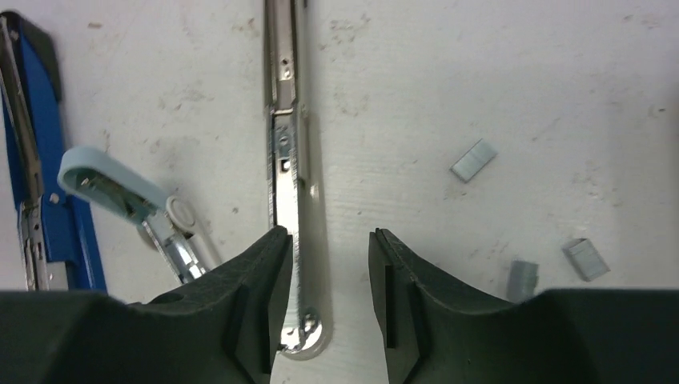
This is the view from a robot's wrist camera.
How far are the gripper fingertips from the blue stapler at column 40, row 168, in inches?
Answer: 8.3
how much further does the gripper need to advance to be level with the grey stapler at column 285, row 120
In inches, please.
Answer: 3.2
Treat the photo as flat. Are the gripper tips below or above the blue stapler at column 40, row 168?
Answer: below
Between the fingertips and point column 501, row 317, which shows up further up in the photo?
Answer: the fingertips
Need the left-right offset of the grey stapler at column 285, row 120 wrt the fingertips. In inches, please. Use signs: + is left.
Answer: 1.1
